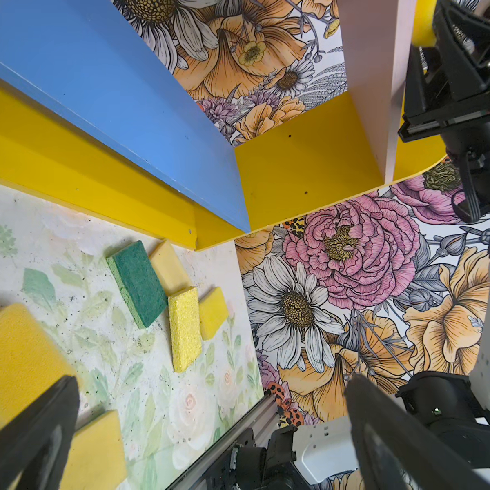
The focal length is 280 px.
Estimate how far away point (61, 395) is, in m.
0.085
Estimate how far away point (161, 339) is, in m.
0.463
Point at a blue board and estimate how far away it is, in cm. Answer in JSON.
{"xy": [65, 50], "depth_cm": 24.8}
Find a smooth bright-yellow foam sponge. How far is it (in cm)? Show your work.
Position in the image: (184, 305)
Endpoints: (182, 290), (188, 366)
Size in the image = √((188 - 182)² + (366 - 290)²) = 76 px
Physical size ≈ 12.6 cm
Distance from the camera = focal length × physical size / size in the image = 280 × 12.6 / 76 = 46.4 cm
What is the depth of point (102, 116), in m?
0.268
